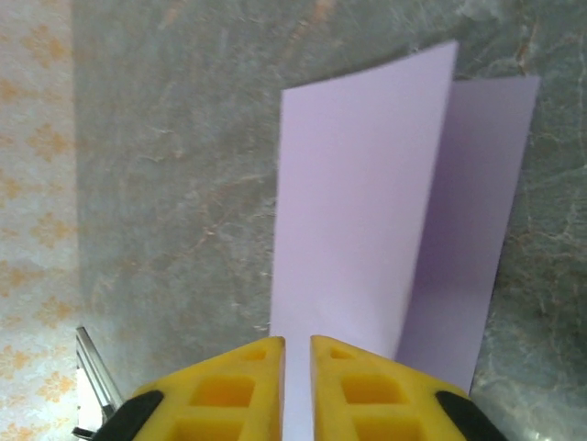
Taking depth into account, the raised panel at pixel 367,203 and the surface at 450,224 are 0.03 m apart.
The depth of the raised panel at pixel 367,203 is 0.13 m.
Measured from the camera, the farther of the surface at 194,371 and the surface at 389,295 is the surface at 389,295.
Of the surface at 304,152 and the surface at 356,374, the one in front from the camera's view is the surface at 356,374.
